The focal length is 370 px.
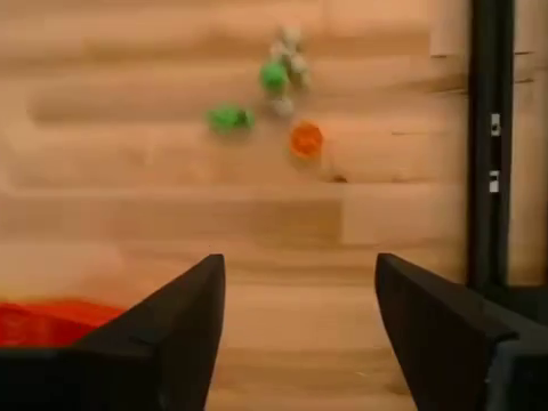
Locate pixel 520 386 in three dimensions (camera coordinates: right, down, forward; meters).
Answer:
(0.036, 0.026, 0.053)

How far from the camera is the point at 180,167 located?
0.280 meters

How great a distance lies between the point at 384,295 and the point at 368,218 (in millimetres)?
175

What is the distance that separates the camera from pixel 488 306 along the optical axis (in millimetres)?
73

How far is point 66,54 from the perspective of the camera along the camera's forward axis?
0.282 metres

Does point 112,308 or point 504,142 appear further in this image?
point 112,308

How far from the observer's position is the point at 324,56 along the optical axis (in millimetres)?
264

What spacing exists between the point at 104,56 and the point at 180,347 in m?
0.277

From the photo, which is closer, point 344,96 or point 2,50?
point 344,96

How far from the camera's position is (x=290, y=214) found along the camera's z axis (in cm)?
27.4

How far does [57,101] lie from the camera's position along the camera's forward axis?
286mm

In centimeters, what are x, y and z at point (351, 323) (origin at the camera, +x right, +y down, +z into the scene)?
(5.7, 8.8, 27.5)

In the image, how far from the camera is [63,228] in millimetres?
293

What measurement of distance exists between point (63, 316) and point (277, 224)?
0.514 feet

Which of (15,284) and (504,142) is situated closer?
(504,142)

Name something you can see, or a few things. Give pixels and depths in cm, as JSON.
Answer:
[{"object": "trinkets", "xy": [274, 75], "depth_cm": 26.2}]

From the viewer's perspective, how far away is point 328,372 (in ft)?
0.915

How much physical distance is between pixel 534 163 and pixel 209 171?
225 mm
